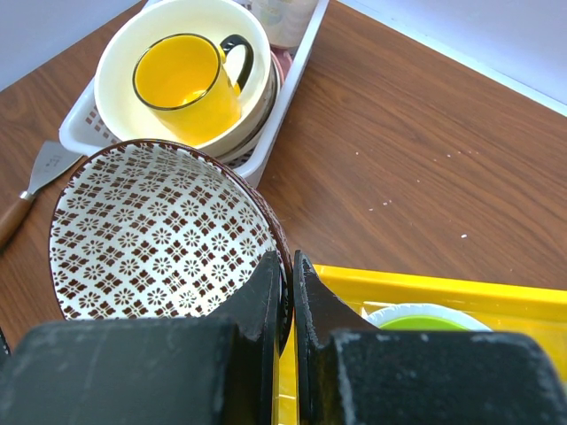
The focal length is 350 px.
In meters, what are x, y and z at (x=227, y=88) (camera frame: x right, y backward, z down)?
(-0.062, -0.342, -0.128)

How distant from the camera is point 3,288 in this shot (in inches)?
17.89

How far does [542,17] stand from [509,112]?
114 mm

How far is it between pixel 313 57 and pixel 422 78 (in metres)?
0.17

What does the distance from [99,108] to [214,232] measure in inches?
9.85

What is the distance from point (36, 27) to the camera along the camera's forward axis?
0.63 m

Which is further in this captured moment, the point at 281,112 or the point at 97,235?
the point at 281,112

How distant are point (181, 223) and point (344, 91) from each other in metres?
0.40

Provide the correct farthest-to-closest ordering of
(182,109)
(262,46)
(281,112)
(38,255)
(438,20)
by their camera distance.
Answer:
(438,20) → (38,255) → (281,112) → (262,46) → (182,109)

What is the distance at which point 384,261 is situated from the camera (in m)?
0.40

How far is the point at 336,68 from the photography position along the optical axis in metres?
0.54

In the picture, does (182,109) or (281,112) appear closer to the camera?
(182,109)

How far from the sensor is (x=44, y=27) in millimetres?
640

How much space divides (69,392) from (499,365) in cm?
3.8

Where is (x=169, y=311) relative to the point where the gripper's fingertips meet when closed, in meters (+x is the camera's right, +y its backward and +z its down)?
(-0.064, -0.040, 0.033)

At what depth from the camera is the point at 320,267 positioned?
0.34 m

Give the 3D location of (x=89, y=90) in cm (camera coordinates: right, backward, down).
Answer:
(-25.4, -43.6, -16.1)

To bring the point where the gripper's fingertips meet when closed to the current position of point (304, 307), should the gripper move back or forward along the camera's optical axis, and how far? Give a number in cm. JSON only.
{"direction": "back", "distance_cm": 6.3}

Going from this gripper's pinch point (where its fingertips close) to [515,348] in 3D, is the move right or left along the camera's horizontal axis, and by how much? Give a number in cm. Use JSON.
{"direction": "right", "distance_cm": 2.2}

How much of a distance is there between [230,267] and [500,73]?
0.52 metres

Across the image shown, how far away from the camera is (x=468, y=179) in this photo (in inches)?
16.68

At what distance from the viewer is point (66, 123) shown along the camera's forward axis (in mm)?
415

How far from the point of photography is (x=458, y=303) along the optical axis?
0.33m

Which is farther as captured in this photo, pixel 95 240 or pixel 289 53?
pixel 289 53

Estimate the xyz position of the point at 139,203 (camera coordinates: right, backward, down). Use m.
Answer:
(-0.075, -0.172, -0.007)

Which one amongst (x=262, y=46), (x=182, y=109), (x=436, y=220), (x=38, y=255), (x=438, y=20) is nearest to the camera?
(x=182, y=109)

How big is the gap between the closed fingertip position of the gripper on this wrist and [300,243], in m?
0.27
